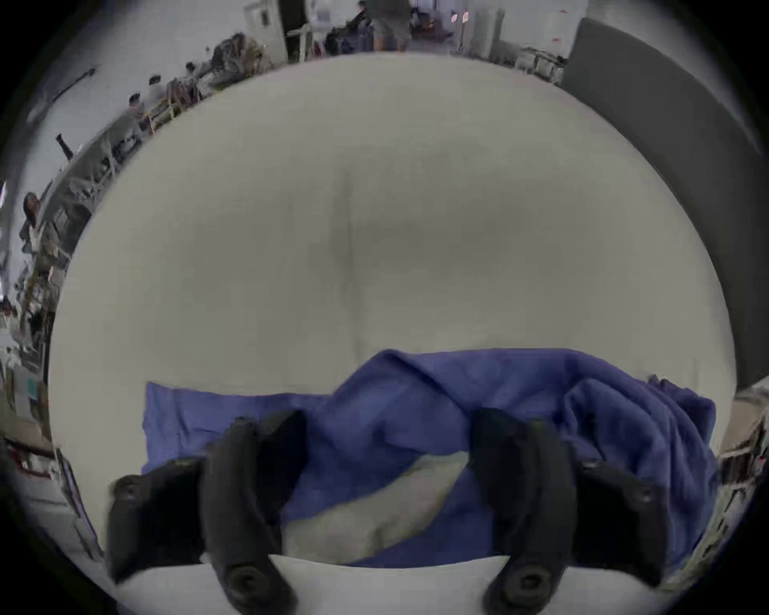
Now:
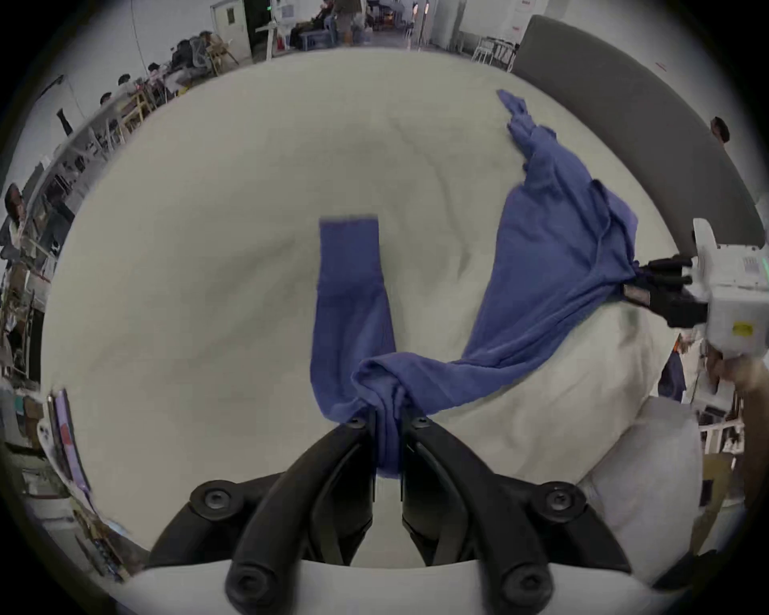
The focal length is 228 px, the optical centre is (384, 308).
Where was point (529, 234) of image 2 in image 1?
moved
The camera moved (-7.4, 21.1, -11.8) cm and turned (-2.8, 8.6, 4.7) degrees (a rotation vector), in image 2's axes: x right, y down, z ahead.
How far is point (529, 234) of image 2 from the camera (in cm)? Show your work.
Match in image 1: it moved, so can't triangulate
Depth ≈ 14.5 cm
